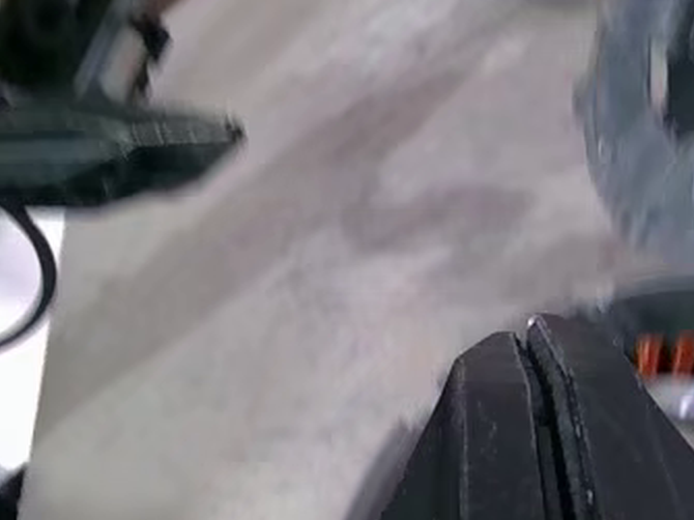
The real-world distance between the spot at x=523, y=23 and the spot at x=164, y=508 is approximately 0.177 m.
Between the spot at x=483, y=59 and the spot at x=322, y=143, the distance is 0.069 m.
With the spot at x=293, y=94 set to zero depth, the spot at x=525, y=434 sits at -0.268 m.
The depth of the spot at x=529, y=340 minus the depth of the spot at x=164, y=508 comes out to -0.136 m.
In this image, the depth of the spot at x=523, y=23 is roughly 0.250 m.
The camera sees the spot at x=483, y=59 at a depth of 0.253 m.
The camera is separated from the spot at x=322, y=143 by 0.294 m.
